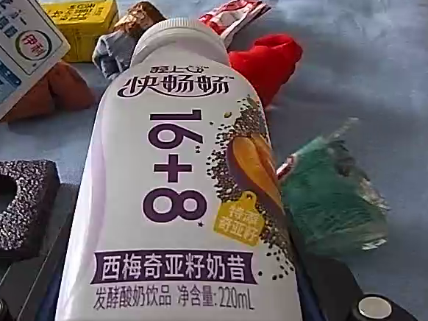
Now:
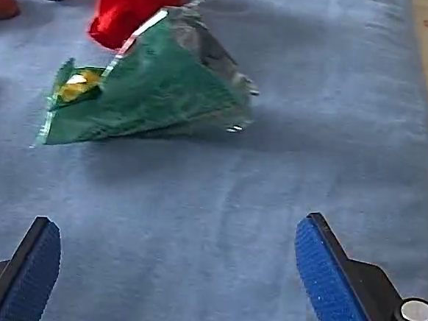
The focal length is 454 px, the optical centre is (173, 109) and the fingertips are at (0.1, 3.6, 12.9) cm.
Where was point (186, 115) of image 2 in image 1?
[320, 235]
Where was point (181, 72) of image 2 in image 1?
[325, 195]
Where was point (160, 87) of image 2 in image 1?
[299, 210]
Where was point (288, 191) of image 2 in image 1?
[424, 301]
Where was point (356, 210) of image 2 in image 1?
out of view
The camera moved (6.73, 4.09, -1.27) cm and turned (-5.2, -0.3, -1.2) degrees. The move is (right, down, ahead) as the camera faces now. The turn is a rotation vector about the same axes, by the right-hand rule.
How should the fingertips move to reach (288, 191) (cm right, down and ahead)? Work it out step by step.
In image 1: (424, 301)
Lens distortion: too large to triangulate
Estimated depth ≈ 19.7 cm
Right of the camera ≈ 5.2 cm
Down from the camera ≈ 3.7 cm
From the fingertips = (right, down, depth) − fingertips = (5.2, 3.7, 19.7) − (0.1, 3.6, 12.9) = (5.1, 0.1, 6.8) cm
Between the fingers? no
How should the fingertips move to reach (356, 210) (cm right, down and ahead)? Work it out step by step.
In image 1: out of view, so can't triangulate
Estimated depth ≈ 18.7 cm
Right of the camera ≈ 8.1 cm
Down from the camera ≈ 4.5 cm
From the fingertips = (right, down, depth) − fingertips = (8.1, 4.5, 18.7) − (0.1, 3.6, 12.9) = (8.0, 0.9, 5.8) cm
Between the fingers? no
